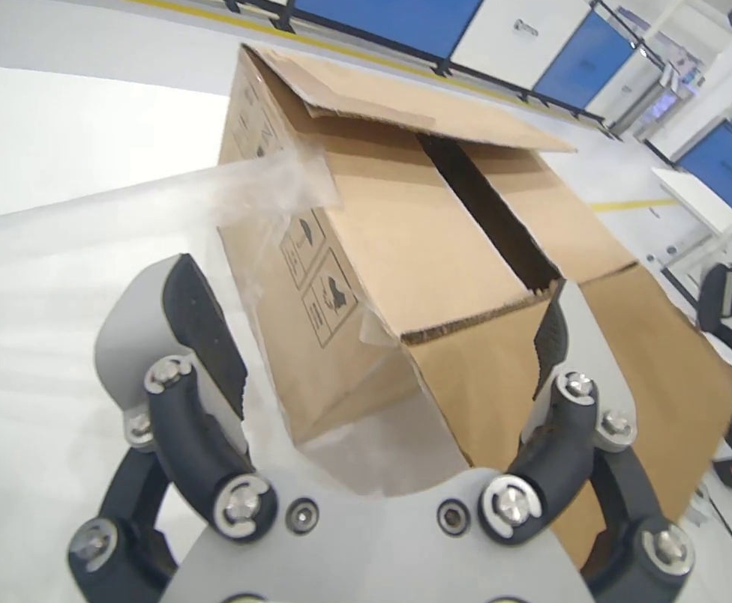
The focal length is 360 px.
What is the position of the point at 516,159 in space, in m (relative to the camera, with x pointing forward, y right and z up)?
(0.338, 0.149, 0.140)

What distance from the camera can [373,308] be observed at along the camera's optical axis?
154mm

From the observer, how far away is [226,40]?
1699 millimetres

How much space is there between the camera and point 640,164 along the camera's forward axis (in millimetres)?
4156

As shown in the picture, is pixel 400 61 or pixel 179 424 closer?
pixel 179 424

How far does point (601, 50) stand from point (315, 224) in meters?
4.68

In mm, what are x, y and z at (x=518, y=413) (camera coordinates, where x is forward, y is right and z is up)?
(150, 63, -46)

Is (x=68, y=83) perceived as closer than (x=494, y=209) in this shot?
No

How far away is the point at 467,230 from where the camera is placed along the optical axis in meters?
0.22

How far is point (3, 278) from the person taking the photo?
0.24m

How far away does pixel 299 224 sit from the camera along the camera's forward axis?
0.20 metres

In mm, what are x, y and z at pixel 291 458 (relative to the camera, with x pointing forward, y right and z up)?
(264, -53, -111)

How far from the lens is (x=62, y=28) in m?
1.25

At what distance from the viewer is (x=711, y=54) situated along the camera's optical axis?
3.88 metres

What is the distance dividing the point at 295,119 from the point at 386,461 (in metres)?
0.26

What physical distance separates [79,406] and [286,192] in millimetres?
191

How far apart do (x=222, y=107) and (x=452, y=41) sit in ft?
9.99

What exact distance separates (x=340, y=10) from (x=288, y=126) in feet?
8.74

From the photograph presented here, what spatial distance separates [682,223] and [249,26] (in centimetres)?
444.2

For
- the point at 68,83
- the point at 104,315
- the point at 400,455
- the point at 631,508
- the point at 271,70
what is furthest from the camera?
the point at 68,83

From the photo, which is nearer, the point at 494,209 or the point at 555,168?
the point at 494,209

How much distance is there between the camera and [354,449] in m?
0.29

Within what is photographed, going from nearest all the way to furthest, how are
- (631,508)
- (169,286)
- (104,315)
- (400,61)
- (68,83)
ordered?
(631,508) → (169,286) → (104,315) → (68,83) → (400,61)
